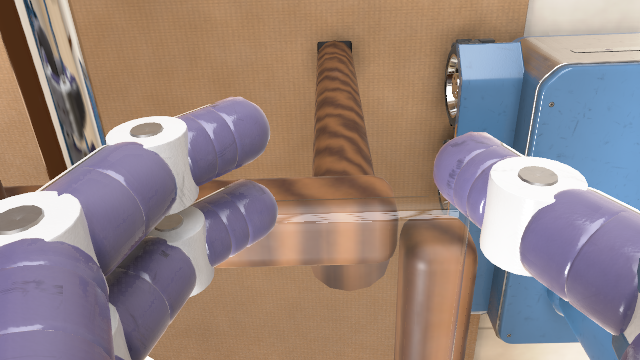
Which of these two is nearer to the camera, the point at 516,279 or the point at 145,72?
the point at 516,279

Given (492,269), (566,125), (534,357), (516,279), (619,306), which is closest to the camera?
(619,306)

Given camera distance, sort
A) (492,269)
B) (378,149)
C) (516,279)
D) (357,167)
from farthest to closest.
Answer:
(378,149), (492,269), (516,279), (357,167)

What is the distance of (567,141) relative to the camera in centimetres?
78.8

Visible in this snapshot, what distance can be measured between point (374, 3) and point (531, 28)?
0.31 m

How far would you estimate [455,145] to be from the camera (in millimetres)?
119

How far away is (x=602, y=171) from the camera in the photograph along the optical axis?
81.2 centimetres

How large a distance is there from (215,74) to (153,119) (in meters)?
0.93

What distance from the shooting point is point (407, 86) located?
39.79 inches

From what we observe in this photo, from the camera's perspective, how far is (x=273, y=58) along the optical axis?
0.98 m

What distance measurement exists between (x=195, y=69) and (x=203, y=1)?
131 mm

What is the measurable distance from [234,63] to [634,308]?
0.97 metres

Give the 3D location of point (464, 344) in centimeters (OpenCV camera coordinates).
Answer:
(10.6, 12.1, 37.2)

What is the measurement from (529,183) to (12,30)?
112 mm

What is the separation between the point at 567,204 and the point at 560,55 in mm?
781

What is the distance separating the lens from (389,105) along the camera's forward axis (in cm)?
103.0

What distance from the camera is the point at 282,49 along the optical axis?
0.98 m

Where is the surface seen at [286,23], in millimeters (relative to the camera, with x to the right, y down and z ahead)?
(-63, -294, 952)

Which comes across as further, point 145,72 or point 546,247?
point 145,72

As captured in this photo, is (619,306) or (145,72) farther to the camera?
(145,72)

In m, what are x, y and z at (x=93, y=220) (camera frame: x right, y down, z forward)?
(-0.036, 0.006, 0.081)

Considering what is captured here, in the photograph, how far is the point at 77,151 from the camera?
0.12 metres

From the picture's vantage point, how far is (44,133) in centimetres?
11.9
